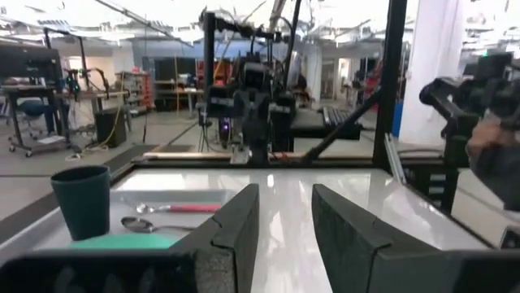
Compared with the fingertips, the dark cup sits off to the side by 0.275 m to the left.
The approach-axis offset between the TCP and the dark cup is 0.244 m.
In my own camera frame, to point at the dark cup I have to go down.
